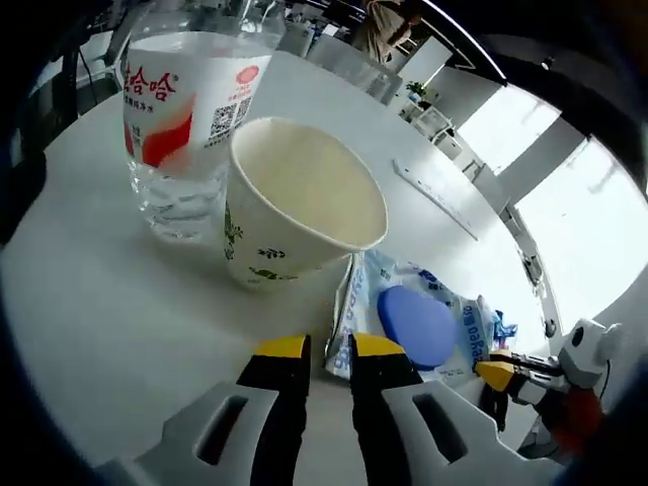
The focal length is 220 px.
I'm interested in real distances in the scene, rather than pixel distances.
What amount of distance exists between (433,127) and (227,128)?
337.2 cm

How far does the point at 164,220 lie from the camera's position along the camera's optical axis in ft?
0.299

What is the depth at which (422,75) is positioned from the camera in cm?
376.4

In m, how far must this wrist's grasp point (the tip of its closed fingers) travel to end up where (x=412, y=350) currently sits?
0.078

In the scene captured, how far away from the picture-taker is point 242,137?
2.87 inches

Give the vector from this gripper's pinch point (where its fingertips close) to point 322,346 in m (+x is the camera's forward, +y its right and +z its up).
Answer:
(0.001, -0.003, -0.017)

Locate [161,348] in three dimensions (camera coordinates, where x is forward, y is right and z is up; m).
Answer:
(0.075, -0.088, -0.056)

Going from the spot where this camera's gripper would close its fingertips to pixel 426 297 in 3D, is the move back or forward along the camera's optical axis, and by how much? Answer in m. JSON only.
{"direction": "forward", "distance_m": 0.061}

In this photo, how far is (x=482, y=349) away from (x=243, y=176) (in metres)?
0.264

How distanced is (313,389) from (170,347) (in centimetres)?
8.5

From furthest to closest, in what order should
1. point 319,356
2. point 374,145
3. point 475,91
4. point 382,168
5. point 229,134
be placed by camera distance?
point 475,91, point 374,145, point 382,168, point 319,356, point 229,134

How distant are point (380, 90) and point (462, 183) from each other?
1.775 feet

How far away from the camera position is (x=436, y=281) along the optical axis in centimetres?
20.5

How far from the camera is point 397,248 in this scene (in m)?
0.222

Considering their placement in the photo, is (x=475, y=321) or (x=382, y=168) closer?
(x=475, y=321)

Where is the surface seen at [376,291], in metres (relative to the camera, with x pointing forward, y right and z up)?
(0.166, 0.037, -0.040)

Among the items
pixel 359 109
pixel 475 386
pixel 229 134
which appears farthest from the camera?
pixel 359 109

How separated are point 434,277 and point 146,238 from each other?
0.254m

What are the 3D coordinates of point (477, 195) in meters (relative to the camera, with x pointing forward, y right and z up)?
(0.806, 0.680, 0.211)

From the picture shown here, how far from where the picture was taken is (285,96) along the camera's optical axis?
0.299 m

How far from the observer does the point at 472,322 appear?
7.63 inches

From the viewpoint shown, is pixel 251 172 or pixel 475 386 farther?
pixel 475 386

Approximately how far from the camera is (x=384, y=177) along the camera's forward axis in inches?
11.84

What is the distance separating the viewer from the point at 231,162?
6.3cm

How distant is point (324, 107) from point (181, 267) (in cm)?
37.2

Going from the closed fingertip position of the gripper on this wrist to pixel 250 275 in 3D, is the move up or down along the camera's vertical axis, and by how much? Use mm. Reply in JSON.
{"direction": "up", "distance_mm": 33}

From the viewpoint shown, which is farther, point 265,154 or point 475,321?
point 475,321
